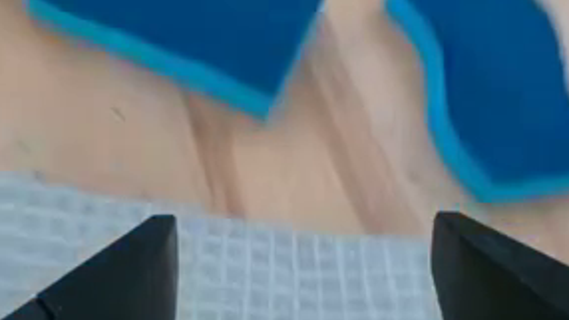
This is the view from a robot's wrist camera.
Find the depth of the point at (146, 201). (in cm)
21.3 centimeters
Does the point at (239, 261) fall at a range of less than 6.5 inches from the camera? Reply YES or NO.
NO
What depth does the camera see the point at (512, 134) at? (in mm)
248 millimeters
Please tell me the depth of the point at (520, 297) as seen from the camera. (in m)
0.081 meters
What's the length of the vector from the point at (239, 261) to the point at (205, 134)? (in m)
0.050 meters
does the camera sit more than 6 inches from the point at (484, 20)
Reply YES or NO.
YES
